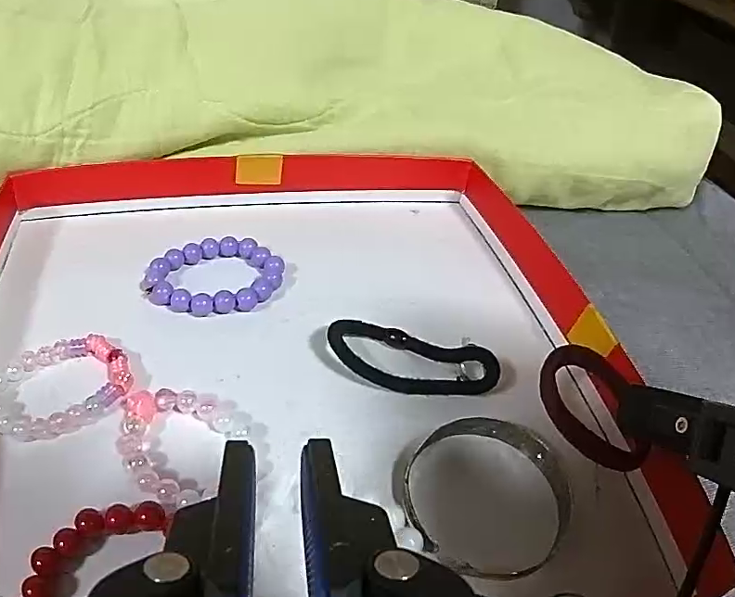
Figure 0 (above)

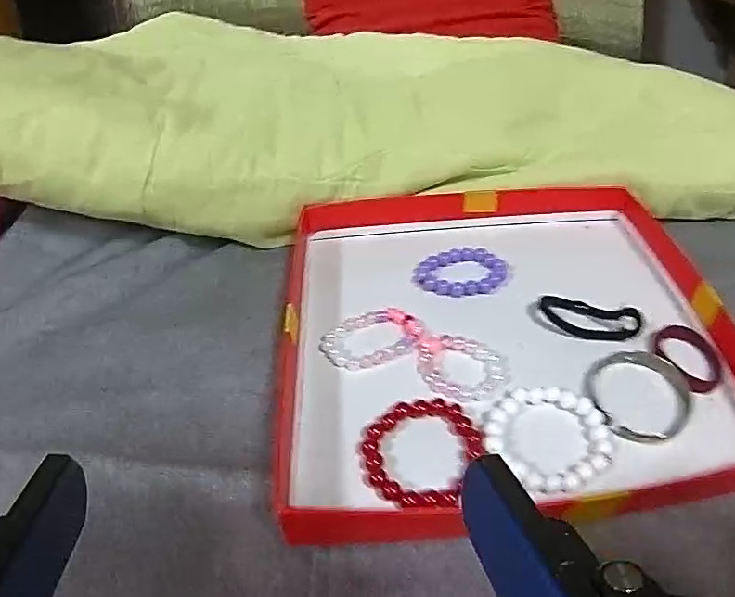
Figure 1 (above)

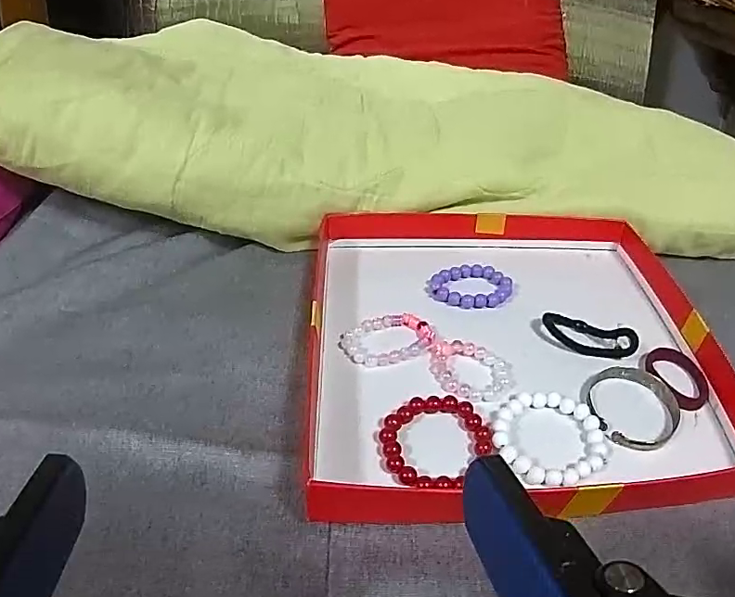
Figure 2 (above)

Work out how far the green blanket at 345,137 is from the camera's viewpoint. 0.458 m, roughly.
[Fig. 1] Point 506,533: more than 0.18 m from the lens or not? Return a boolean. false
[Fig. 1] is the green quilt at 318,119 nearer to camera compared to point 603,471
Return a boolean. false
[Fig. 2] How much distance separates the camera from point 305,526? It's about 0.253 m away.
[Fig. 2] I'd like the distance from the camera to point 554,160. Looks like 0.493 m.
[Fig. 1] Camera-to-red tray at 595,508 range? Somewhere near 0.223 m.
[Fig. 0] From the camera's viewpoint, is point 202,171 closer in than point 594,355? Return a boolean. false
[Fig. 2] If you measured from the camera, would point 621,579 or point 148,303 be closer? That's point 621,579.
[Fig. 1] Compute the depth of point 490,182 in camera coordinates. 0.432 m, roughly.
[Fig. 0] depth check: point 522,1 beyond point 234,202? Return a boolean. true
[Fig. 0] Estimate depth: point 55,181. That's 0.259 m.
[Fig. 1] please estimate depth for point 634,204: The camera is 0.411 m from point 634,204.
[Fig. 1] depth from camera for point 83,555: Somewhere near 0.223 m.
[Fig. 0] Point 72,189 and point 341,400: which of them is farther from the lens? The farther one is point 72,189.
